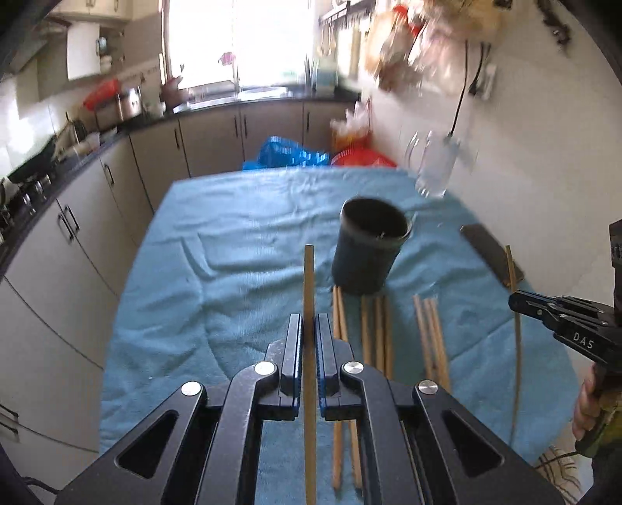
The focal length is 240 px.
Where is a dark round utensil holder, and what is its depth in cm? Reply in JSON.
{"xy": [361, 253], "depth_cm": 25.5}
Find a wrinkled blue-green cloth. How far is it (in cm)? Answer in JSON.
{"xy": [214, 286], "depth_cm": 30.3}
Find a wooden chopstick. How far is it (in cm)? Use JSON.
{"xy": [310, 384], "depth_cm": 11.7}
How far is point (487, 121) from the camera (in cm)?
45.1
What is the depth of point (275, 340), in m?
0.256
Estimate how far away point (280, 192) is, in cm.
47.8
